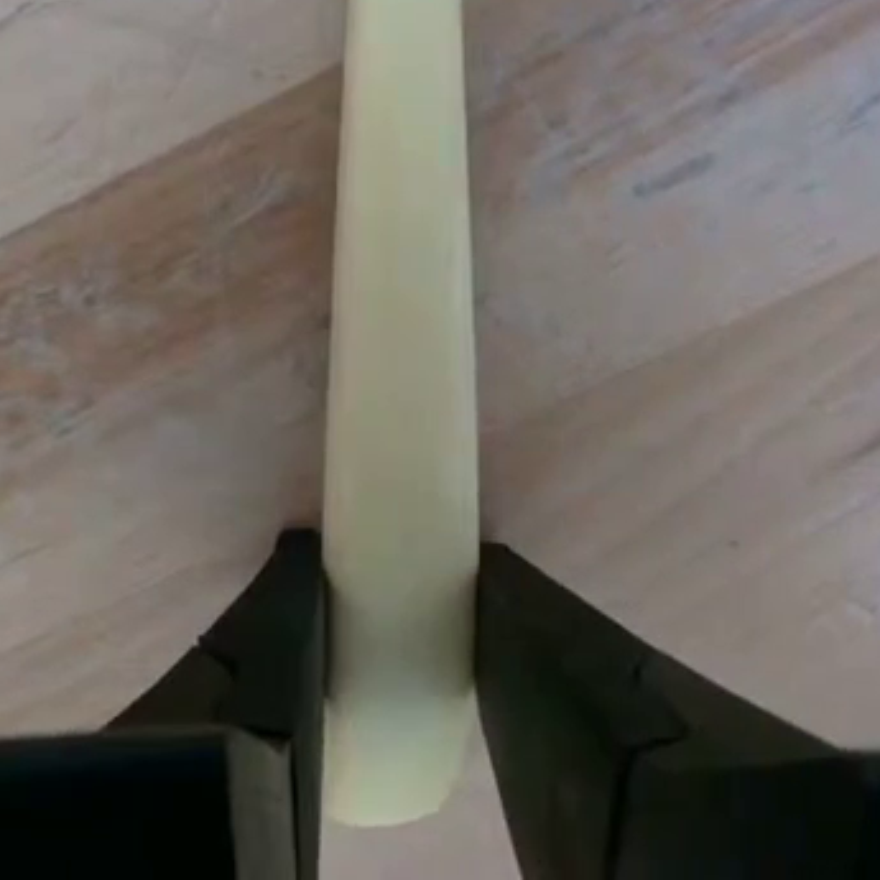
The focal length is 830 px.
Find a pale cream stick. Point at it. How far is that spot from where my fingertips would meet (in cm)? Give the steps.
Where the fingertips would meet: at (399, 573), depth ≈ 11.0 cm
Pale cream stick: at (404, 506), depth ≈ 8.8 cm
Forward = object depth - fingertip depth = 8.8 - 11.0 = -2.2 cm
Right of the fingertips ≈ -0.1 cm
Down from the fingertips ≈ -1.1 cm
Distance = √(forward² + right² + down²) = √((-2.2)² + (-0.1)² + (-1.1)²) = 2.5 cm
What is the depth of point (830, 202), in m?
0.09
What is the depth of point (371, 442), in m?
0.09
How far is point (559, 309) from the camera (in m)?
0.09
